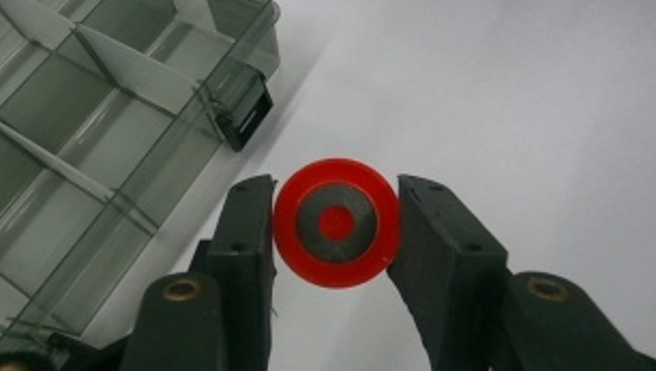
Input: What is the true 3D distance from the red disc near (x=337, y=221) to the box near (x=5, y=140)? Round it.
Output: 6 inches
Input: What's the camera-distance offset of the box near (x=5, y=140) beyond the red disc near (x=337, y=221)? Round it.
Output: 3 inches
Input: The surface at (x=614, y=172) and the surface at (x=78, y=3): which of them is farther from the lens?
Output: The surface at (x=78, y=3)
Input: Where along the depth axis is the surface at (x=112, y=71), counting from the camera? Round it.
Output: 8 inches
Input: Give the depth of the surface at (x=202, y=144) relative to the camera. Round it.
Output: 7 inches
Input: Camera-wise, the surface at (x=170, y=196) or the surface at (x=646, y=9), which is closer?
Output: The surface at (x=170, y=196)
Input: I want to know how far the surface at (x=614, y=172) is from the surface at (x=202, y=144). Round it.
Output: 6 inches
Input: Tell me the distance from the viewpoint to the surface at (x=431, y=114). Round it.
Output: 8 inches
